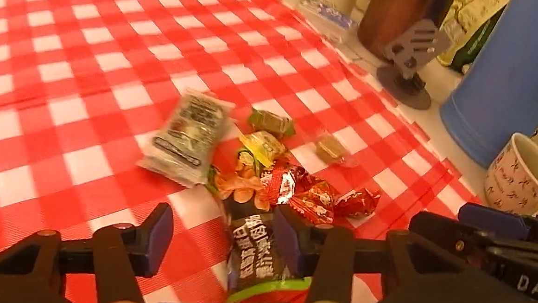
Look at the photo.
Sweeping a vertical line from the image's left edge toward its right, would it reach the dark snack bar before the small tan sweet at <332, 151>?
yes
Of the dark snack bar and the green sweet at <271, 121>, is the dark snack bar the one that isn't nearer the camera?
no
